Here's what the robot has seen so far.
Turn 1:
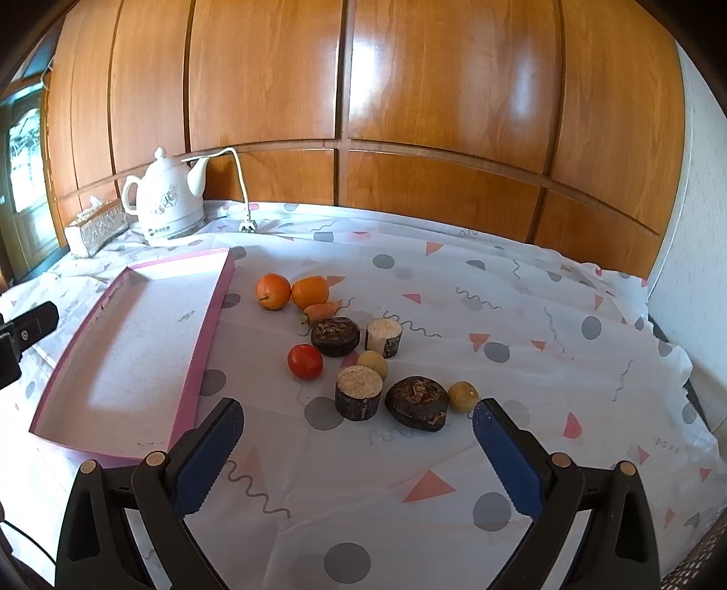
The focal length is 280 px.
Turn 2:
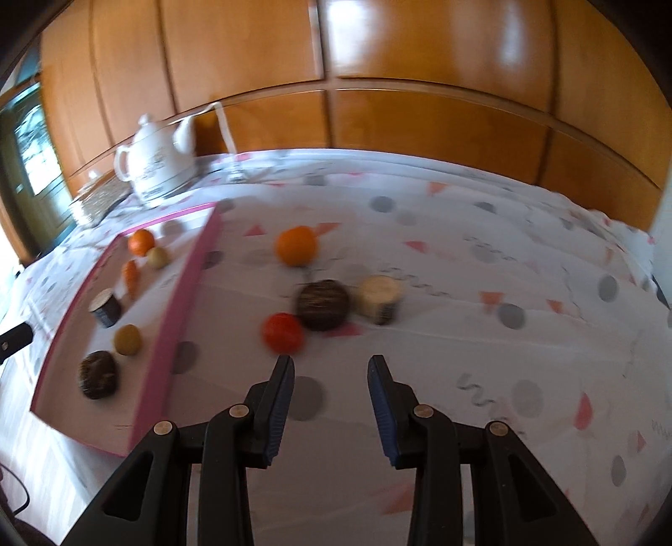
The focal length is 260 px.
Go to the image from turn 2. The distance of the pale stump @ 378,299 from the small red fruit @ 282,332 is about 0.07m.
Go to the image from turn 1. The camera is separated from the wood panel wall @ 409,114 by 0.38m.
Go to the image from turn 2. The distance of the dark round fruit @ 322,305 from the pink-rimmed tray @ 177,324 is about 0.12m.
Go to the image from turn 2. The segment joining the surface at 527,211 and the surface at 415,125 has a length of 0.23m.
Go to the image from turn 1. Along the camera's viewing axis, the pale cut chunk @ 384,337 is 0.25m out.
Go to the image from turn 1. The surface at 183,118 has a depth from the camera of 0.44m.
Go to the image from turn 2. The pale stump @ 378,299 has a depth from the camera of 0.18m.
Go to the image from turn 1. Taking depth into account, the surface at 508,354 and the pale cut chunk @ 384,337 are 0.14m apart.
